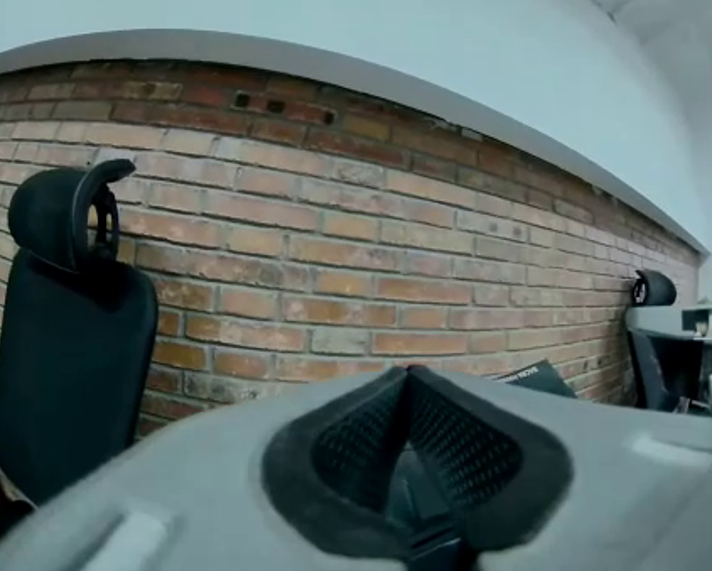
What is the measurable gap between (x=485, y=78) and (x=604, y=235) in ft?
2.498

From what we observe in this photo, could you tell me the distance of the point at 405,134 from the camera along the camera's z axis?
510mm

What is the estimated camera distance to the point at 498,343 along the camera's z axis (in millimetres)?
580

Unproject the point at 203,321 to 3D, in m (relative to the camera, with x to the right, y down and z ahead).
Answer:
(-0.289, 0.073, 0.469)

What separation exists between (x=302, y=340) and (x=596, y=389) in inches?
40.98

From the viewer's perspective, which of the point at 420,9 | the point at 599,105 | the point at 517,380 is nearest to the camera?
the point at 517,380

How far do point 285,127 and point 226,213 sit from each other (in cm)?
21.1

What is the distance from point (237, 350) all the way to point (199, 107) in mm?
498

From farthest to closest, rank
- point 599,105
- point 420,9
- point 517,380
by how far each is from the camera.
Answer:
1. point 599,105
2. point 420,9
3. point 517,380

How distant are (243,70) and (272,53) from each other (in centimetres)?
13.3

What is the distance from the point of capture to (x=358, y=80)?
41.0 centimetres

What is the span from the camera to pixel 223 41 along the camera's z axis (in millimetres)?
328

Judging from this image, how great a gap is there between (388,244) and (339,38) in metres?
0.415

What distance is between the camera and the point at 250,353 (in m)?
0.486

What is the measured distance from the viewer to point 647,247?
28.95 inches

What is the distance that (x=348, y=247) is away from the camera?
0.506 metres

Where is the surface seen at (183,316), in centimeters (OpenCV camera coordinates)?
(-33.0, 6.6, 46.2)

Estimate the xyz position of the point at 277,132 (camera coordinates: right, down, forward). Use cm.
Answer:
(-17.3, -30.5, 46.7)

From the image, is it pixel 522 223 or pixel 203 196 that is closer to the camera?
pixel 203 196

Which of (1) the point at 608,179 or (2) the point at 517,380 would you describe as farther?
(1) the point at 608,179

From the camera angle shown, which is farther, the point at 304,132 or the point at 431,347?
the point at 431,347

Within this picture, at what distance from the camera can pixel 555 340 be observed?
619mm

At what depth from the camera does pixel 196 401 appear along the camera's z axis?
472 mm
